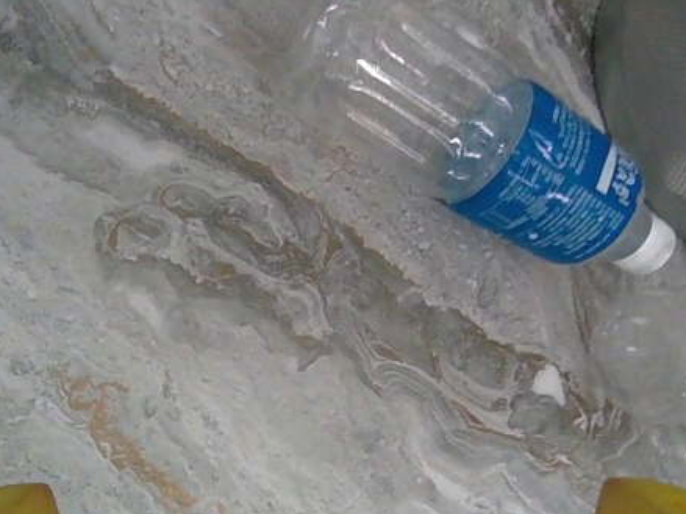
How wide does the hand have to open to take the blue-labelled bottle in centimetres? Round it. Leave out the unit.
6
